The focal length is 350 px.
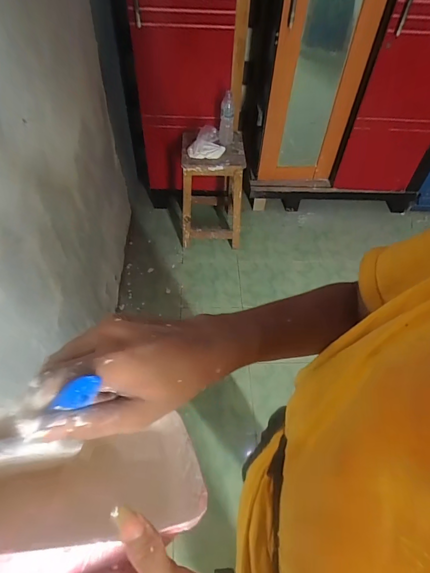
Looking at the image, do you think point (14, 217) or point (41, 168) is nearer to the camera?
point (14, 217)

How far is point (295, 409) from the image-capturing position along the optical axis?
0.395 metres

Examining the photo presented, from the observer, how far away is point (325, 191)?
2.182 metres

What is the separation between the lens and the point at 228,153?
5.504 feet

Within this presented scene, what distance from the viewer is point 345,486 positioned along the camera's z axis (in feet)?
0.772

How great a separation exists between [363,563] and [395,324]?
5.74 inches

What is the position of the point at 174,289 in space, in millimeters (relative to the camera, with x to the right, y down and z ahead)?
(-205, 14, 1767)

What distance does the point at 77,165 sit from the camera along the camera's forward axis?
1.338 m

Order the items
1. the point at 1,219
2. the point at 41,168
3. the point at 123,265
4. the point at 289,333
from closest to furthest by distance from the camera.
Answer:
the point at 289,333, the point at 1,219, the point at 41,168, the point at 123,265

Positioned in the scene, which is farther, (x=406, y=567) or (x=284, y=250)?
(x=284, y=250)

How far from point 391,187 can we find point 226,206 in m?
1.052

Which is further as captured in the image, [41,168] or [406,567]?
[41,168]

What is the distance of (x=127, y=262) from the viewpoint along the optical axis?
1847 mm

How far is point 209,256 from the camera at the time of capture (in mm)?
1906

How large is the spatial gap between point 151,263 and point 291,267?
78.9 centimetres

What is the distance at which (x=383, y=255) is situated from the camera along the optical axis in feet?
1.168

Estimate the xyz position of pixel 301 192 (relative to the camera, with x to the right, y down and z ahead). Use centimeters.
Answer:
(53.2, -58.1, 216.5)

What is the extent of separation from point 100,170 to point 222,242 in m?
0.723

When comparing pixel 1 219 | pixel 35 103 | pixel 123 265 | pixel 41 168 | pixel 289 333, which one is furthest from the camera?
pixel 123 265

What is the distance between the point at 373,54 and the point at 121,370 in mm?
2586

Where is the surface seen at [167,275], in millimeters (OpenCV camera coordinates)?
(-247, -56, 1836)

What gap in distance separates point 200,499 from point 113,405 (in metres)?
0.132

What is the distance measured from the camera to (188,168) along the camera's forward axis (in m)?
1.616
